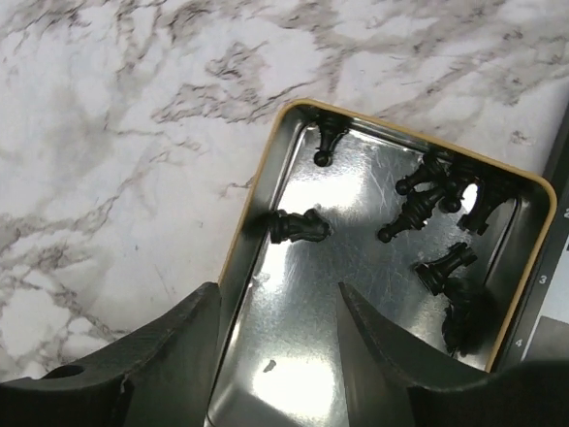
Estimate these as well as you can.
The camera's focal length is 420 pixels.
Q1. The tin at pixel <363, 175>, relative to the gripper: left side or right side?
A: left
B: right
A1. B

Q2. how far ahead of the gripper tips is the tin at pixel <363, 175> along its axis
A: 4.7 cm
B: 8.2 cm
A2. B

